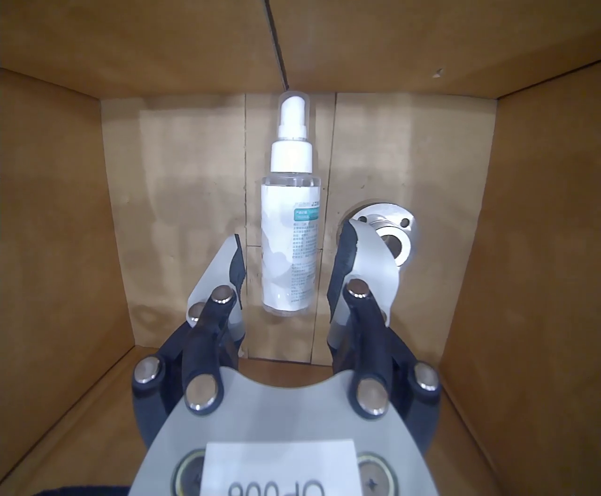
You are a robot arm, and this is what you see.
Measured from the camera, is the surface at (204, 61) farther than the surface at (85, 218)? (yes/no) No
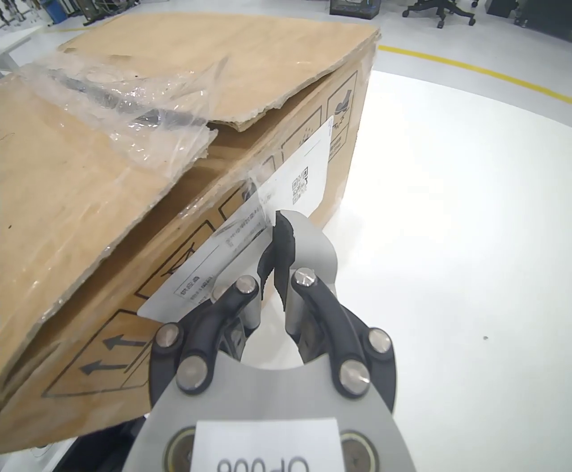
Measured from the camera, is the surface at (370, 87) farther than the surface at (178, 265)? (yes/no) Yes
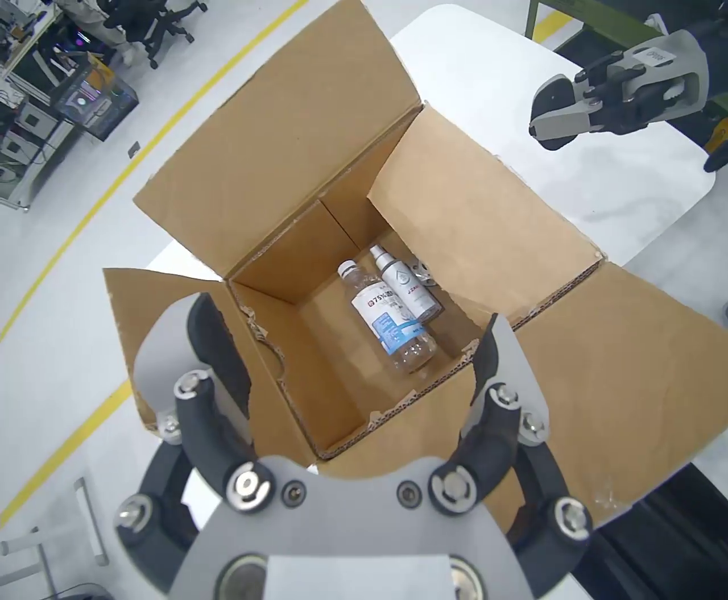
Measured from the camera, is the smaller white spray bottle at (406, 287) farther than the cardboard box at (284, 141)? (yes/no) Yes
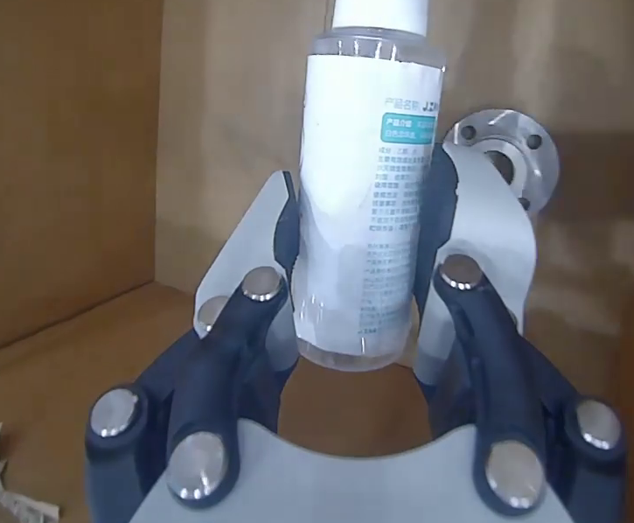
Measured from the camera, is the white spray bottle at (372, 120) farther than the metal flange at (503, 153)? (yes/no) No
